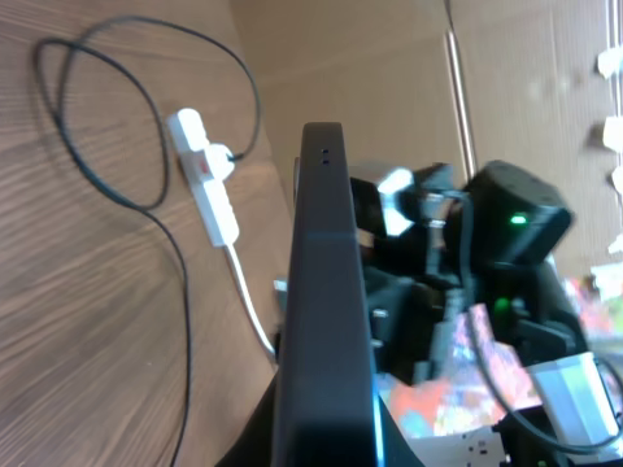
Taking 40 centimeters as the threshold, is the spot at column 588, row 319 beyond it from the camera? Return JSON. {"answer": true}
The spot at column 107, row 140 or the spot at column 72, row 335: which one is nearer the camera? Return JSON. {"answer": "spot at column 72, row 335"}
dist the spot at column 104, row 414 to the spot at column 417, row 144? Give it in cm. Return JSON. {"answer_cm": 77.3}
